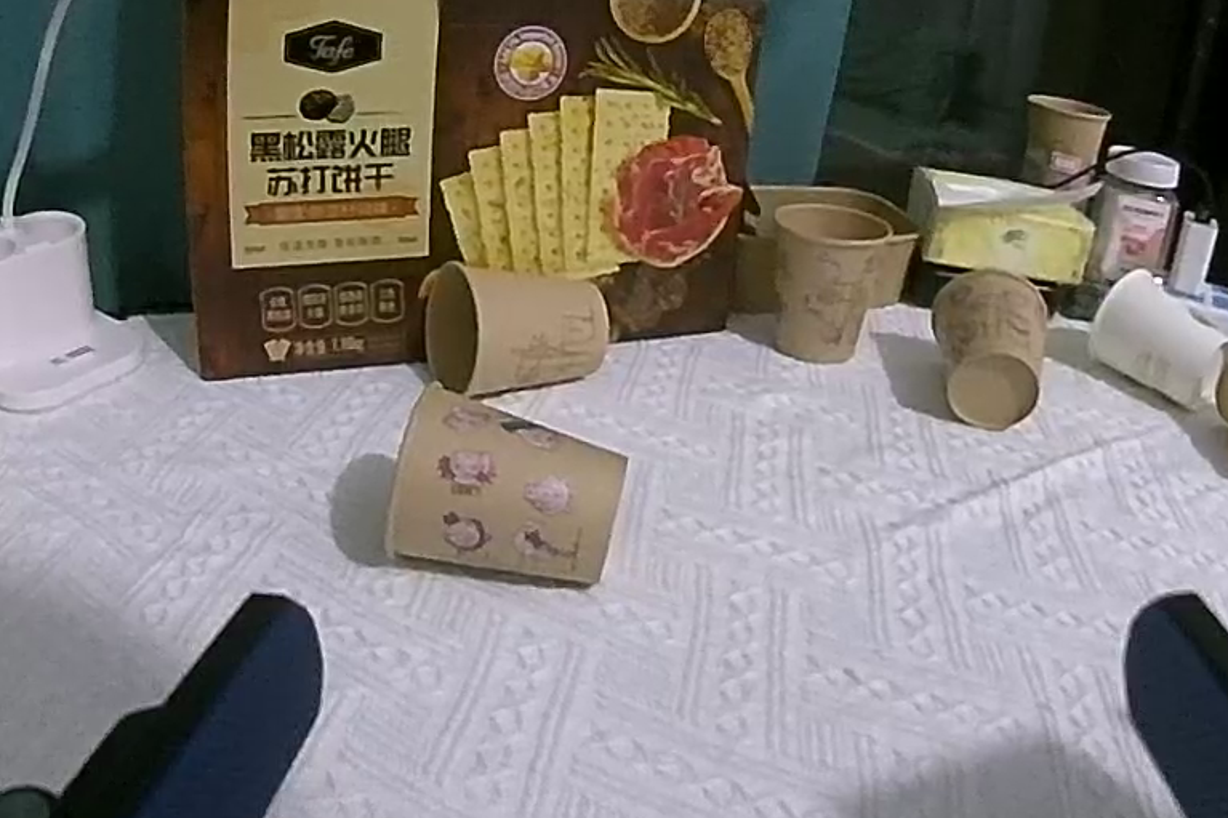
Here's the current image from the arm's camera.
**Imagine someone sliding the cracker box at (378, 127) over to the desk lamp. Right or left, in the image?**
left

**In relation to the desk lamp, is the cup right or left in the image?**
right

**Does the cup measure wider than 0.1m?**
no

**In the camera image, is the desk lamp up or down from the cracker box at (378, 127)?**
down

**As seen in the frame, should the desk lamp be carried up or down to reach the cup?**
down

